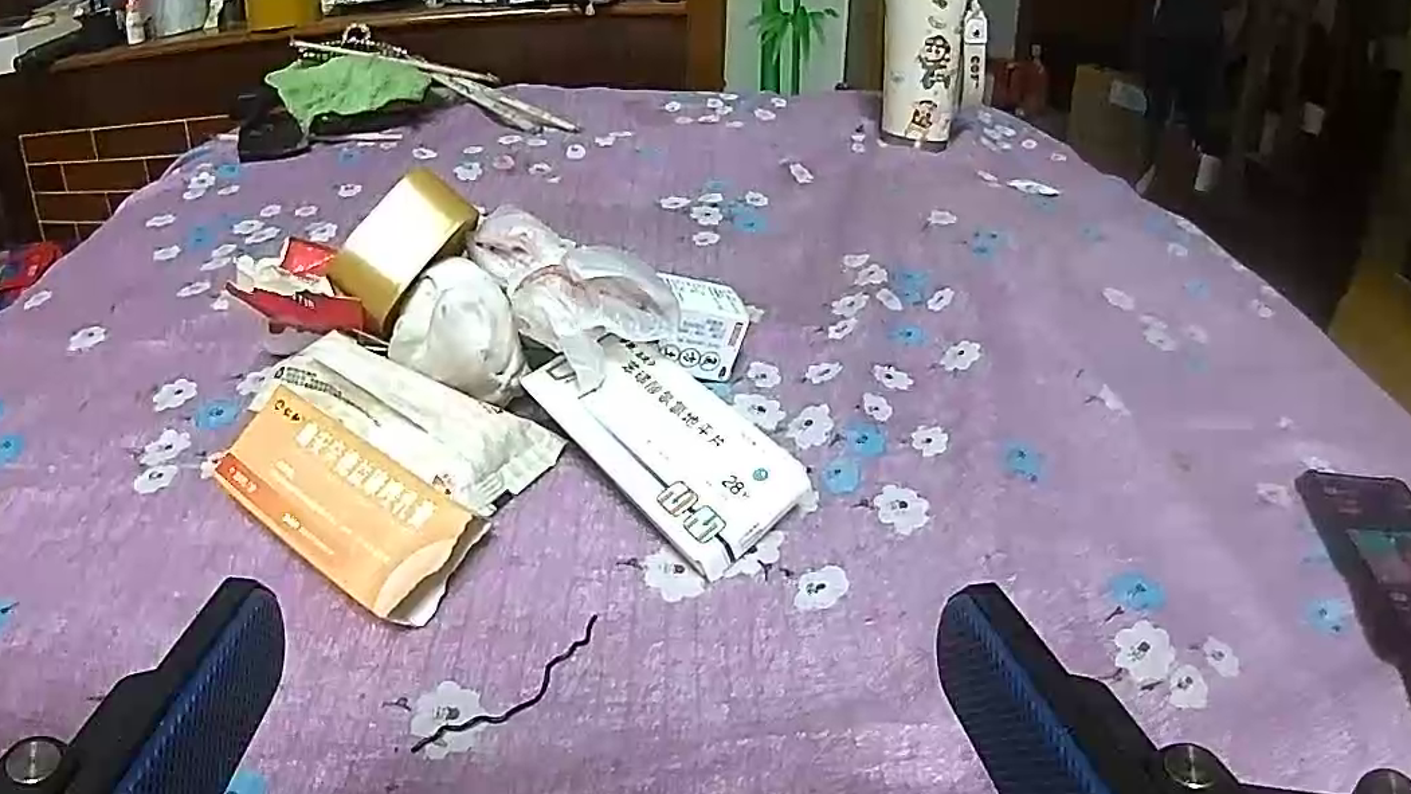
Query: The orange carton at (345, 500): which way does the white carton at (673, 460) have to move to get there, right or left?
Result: left
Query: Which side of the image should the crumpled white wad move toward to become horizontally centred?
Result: right
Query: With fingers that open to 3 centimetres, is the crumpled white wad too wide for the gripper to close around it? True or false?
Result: true
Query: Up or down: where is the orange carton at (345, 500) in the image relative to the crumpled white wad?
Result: down
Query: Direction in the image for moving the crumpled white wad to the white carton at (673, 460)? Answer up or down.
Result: down
